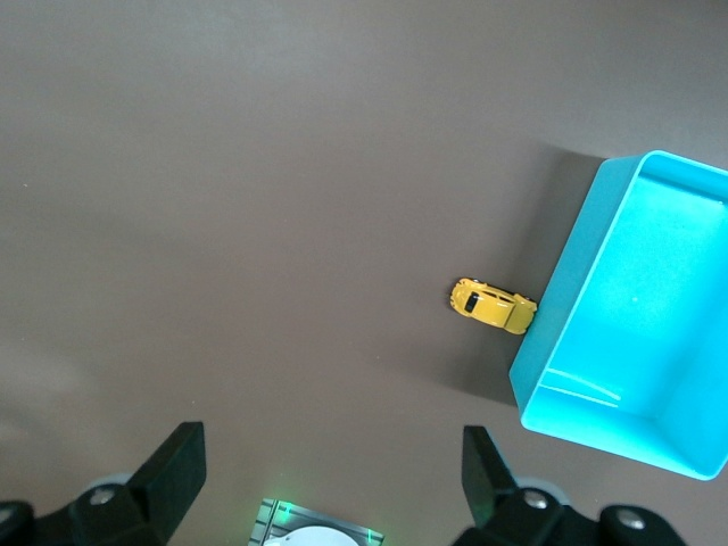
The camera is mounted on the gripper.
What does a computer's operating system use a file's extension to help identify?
The type of file
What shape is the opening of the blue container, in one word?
Rectangular
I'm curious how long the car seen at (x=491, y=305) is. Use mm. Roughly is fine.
106 millimetres
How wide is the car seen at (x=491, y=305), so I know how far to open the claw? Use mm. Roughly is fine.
48 millimetres
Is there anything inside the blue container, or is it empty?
The blue container is empty.
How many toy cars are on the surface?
There is one toy car.
